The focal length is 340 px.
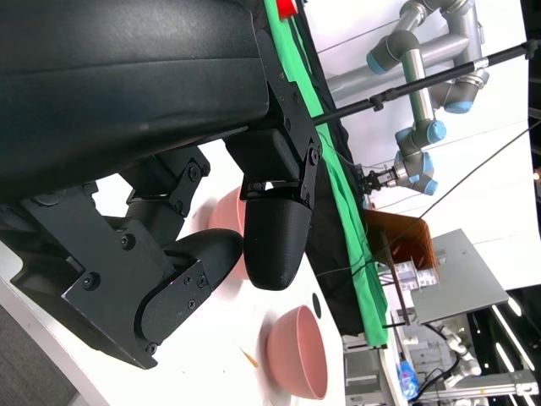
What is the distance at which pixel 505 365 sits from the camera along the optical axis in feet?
12.579

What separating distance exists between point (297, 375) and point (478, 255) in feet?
4.607

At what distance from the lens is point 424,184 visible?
149.1 cm

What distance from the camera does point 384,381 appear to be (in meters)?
1.244

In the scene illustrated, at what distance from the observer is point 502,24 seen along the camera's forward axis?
169.0cm

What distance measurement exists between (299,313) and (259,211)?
15.84 inches

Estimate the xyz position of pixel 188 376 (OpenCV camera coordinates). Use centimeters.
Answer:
(-7.5, 15.0, 28.8)

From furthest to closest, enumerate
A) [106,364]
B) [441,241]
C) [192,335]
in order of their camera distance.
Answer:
[441,241]
[192,335]
[106,364]

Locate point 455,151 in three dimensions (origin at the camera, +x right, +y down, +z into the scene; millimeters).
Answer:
(1116, -318, 2065)

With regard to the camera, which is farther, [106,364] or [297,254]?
[106,364]

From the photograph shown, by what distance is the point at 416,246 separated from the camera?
115.6 centimetres

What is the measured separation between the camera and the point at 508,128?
1964mm

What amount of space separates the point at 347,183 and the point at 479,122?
1.348 meters

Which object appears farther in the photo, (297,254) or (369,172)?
(369,172)

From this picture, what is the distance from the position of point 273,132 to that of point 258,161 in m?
0.015

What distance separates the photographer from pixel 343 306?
3.548 ft

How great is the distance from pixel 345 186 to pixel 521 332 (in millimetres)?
4183

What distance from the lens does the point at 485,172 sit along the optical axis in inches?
80.67

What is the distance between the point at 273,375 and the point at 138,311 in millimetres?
408

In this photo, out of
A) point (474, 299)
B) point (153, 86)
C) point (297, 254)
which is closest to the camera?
point (153, 86)

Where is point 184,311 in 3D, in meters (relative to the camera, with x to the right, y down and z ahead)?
(-0.028, 0.034, 0.105)

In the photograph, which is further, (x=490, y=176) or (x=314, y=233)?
(x=490, y=176)

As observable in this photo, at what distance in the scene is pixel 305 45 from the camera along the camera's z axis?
1189mm
